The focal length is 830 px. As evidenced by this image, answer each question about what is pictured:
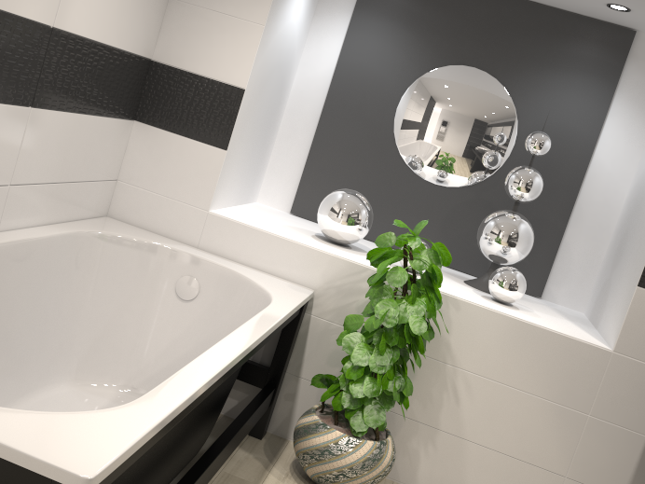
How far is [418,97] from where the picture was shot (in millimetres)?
4209

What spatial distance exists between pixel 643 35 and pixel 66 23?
276cm

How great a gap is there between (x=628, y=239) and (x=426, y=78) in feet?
4.11

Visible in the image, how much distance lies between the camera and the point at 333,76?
4297 mm

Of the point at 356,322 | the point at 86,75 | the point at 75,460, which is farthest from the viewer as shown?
the point at 356,322

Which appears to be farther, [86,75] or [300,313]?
[300,313]

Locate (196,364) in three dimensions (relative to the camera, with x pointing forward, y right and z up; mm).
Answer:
(2172, -333, -321)

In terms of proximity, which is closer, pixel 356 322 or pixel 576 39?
pixel 356 322

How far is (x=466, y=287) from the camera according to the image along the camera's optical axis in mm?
3817

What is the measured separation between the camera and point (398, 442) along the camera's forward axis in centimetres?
358

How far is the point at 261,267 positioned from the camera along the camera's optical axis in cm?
361

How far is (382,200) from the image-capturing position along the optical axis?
432 cm

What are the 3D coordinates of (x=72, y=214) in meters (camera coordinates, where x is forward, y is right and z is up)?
(3.36, -1.03, 0.11)

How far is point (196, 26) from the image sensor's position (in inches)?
140

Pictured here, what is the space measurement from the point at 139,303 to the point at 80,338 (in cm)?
28

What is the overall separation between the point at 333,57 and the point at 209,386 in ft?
8.53

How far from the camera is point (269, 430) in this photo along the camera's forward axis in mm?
3673

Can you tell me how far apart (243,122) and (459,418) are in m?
1.59

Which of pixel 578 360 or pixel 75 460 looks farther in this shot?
pixel 578 360

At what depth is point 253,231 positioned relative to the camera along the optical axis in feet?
11.8

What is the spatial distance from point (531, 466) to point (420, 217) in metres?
1.37

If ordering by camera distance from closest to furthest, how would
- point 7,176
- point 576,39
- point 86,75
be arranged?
point 7,176 < point 86,75 < point 576,39

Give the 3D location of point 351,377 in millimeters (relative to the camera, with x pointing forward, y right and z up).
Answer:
(3186, 111, -516)
